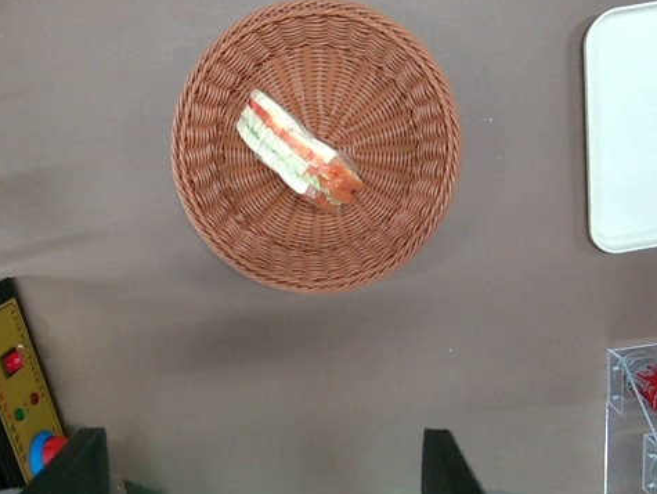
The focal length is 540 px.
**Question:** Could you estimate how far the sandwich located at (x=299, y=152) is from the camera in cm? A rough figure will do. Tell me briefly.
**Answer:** 49cm from the camera.

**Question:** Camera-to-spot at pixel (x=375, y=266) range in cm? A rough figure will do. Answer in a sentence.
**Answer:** The depth is 58cm.

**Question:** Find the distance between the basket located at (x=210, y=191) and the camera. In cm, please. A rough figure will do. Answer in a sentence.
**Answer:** It's about 58cm away.

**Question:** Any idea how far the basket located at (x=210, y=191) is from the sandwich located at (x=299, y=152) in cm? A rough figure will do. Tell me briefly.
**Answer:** Around 13cm, point to point.

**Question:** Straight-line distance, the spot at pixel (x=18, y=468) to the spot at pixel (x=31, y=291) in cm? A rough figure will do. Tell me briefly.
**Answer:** Best guess: 20cm.

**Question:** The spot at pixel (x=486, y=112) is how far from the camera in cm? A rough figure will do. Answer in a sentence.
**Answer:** It's 60cm away.

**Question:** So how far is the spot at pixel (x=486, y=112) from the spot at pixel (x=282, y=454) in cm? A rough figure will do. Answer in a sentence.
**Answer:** My estimate is 48cm.

